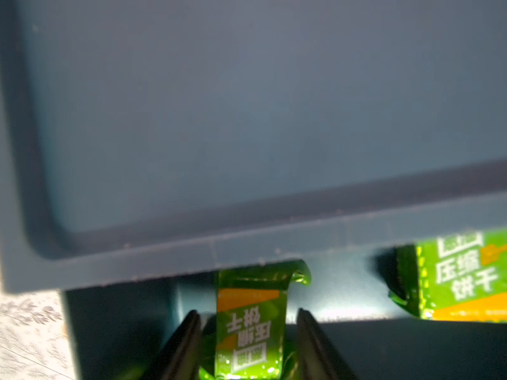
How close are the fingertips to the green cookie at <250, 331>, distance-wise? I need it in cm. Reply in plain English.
Something like 1.2cm.
